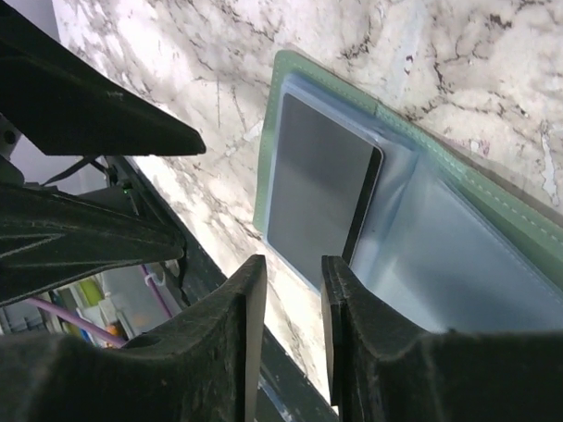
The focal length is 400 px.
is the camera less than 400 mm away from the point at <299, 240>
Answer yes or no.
yes
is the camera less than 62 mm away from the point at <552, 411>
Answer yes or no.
yes
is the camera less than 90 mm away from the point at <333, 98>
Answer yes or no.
no
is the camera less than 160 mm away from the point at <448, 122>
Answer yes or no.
yes
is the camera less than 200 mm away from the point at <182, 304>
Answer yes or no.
no
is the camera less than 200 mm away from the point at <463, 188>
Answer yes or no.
yes
